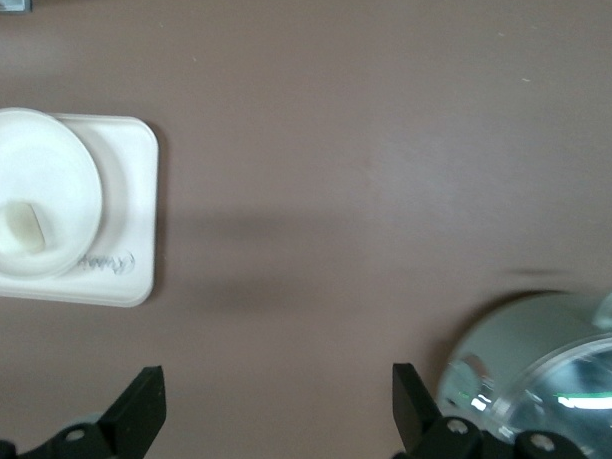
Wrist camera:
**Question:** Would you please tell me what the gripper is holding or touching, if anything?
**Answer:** The gripper does not appear to be holding anything.

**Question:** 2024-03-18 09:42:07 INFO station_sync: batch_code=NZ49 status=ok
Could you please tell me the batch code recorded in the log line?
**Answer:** The batch code is NZ49.

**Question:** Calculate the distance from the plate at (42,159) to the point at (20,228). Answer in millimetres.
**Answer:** 88 mm

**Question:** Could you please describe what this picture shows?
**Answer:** A brownish-grey surface is seen from above, with a white rounded-square item topped by a white disc and a small pale piece at the left, a shiny see-through rounded object at the lower right, and two black gripper fingers at the bottom edge.

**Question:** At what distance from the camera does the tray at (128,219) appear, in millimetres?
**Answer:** 459 mm

